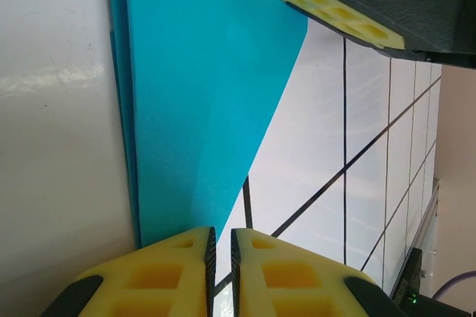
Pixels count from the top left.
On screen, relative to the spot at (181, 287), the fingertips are higher.
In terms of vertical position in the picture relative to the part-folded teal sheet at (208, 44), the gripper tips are further down.
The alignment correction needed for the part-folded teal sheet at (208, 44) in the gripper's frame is 0.5 cm left and 5.2 cm up.
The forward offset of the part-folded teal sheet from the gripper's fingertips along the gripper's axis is 2.7 cm.
